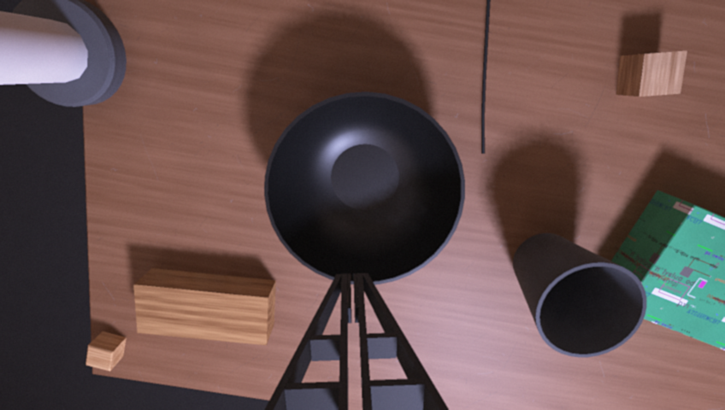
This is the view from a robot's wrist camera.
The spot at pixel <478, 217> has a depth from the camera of 39.8 cm.
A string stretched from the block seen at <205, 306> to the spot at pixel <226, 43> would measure 24.5 cm.
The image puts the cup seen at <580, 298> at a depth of 38.2 cm.
